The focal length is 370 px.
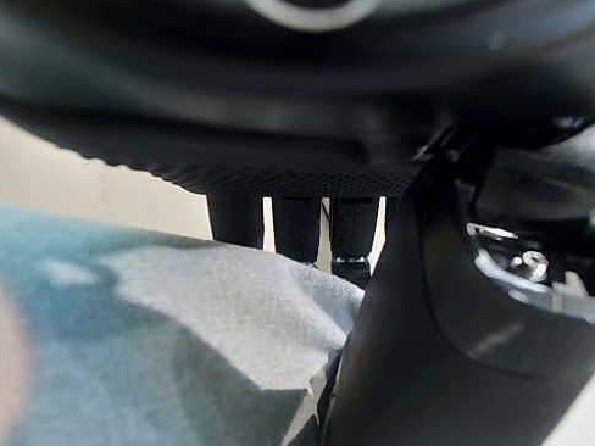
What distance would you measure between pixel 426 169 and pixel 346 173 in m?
0.017

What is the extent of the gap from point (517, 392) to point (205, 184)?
0.248ft

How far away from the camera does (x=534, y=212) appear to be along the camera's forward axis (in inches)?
2.43

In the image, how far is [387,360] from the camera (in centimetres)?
7.1

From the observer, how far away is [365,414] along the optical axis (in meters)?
0.079

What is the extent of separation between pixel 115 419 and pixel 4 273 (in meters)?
0.040

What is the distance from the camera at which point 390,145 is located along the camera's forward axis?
0.065 m

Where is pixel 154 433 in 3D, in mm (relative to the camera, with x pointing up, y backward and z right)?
(-49, -89, -33)

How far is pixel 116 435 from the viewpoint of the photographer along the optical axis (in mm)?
86

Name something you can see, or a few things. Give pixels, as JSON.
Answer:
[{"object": "grey cloth", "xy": [176, 368]}]

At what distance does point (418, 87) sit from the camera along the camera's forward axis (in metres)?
0.053

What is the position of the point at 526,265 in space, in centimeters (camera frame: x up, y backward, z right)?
(-0.7, -5.9, 3.9)

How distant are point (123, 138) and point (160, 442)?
0.069 meters

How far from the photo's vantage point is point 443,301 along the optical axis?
60 millimetres

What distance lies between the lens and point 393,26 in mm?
47

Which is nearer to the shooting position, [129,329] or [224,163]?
[224,163]

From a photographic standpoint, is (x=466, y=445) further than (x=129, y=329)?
No

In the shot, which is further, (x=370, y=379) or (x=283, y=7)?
(x=370, y=379)
